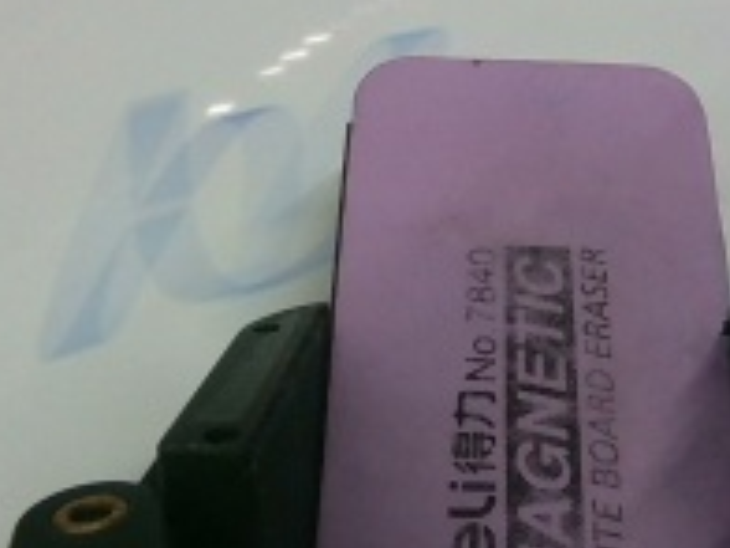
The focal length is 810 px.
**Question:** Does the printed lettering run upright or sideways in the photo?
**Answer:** The lettering runs sideways, reading from bottom to top.

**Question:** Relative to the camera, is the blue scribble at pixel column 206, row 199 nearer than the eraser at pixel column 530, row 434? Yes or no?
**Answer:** no

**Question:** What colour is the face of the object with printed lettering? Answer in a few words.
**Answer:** Light purple.

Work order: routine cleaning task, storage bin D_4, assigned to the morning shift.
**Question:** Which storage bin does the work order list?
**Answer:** The work order lists storage bin D_4.

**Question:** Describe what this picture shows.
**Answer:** A purple Deli magnetic board eraser is seen close up in front of a shiny white surface with faint blue marks, with a black mechanical part at the lower left.

